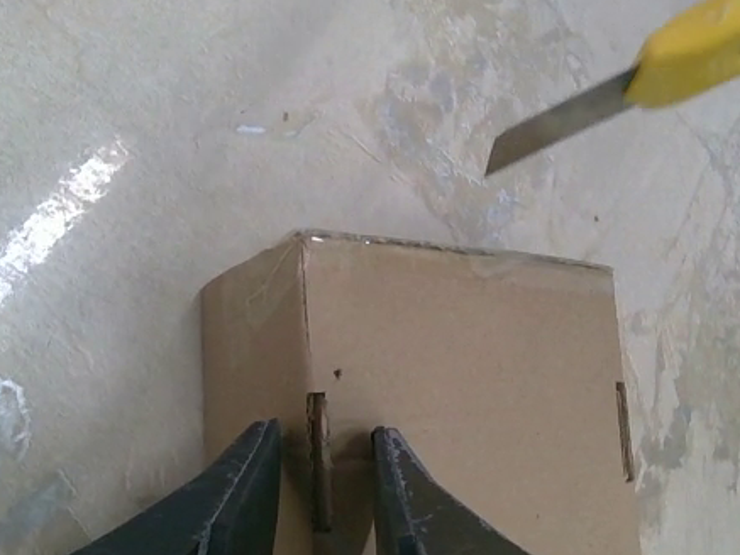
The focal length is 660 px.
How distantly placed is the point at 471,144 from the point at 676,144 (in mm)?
156

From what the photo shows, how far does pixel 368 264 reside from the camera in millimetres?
155

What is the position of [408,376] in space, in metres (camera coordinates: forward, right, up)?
(0.155, 0.009, -0.024)

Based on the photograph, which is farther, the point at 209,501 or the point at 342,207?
the point at 342,207

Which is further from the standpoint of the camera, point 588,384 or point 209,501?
point 588,384

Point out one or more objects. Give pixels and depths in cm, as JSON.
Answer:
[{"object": "express box", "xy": [452, 393], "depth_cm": 16.2}]

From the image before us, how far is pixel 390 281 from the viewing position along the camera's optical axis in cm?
15.7

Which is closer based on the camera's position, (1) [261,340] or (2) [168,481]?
(1) [261,340]

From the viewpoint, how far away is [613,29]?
0.349m

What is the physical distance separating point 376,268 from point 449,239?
105 mm

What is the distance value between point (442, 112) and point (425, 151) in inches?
0.81

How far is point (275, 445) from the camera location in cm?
13.0

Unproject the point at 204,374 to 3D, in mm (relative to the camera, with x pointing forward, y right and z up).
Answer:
(189, -48, -28)

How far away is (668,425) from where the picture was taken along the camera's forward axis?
0.314 m

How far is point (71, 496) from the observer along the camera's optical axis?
0.541 ft

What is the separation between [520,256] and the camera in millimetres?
182

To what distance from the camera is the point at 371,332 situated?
0.152 metres
